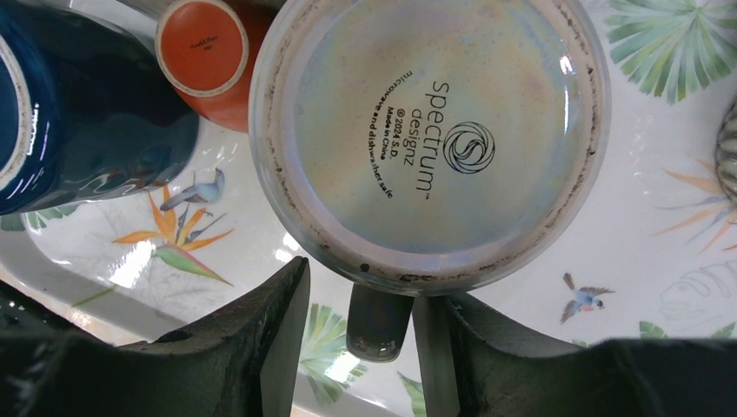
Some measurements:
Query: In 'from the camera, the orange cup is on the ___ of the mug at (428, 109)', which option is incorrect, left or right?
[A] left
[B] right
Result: B
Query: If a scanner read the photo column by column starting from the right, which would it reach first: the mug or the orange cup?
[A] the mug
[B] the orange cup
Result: A
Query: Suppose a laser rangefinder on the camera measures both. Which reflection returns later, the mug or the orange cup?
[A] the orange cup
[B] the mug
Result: A
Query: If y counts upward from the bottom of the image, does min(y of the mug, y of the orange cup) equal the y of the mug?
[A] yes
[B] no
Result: A
